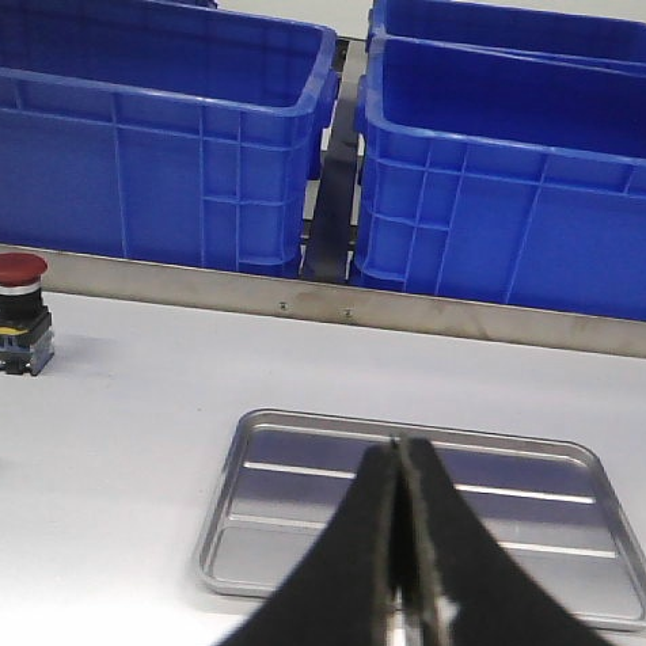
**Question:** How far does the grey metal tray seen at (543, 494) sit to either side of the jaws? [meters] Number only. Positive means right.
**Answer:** 0.092

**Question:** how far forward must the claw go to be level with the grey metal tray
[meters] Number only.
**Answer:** 0.250

